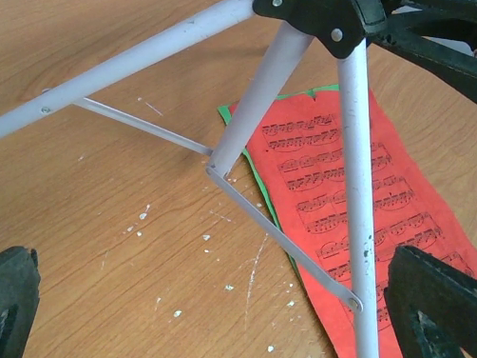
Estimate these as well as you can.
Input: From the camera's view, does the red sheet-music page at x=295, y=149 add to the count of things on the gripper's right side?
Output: Yes
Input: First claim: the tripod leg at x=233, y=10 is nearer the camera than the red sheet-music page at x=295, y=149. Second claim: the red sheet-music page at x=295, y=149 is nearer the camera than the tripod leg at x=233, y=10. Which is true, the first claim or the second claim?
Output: The first claim
